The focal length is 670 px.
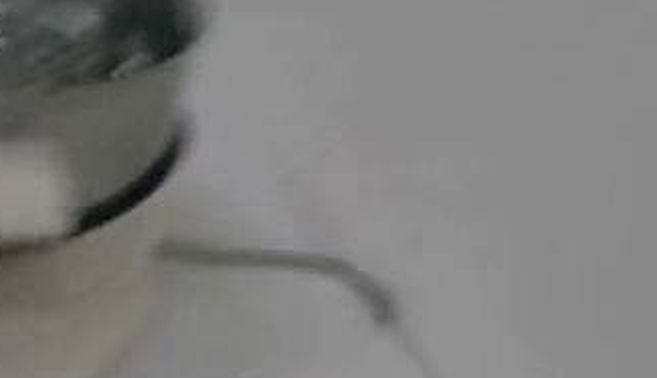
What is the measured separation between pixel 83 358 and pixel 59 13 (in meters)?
0.225

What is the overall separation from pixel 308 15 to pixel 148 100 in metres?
0.282

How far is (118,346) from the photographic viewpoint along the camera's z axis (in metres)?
0.458

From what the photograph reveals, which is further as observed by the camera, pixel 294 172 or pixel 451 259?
pixel 294 172

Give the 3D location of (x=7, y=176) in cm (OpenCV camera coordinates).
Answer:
(-12.1, -0.4, 25.9)

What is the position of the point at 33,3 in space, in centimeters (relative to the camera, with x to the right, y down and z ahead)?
(-19.0, -11.9, 45.5)

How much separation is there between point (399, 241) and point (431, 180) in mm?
56

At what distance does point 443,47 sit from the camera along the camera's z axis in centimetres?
47.8

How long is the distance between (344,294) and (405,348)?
0.249 feet

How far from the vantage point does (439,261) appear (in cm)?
49.1

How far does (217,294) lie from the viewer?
0.533m

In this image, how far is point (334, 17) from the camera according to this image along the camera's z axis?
542mm

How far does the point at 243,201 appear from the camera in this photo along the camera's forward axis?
25.01 inches

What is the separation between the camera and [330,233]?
577 millimetres

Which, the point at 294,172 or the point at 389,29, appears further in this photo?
the point at 294,172

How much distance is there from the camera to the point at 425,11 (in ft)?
1.599

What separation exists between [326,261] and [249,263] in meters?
0.066

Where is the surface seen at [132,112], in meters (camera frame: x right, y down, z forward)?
(-0.088, -0.034, 0.311)

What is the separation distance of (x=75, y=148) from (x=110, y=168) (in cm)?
2.9

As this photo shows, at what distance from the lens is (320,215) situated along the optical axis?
0.582 m
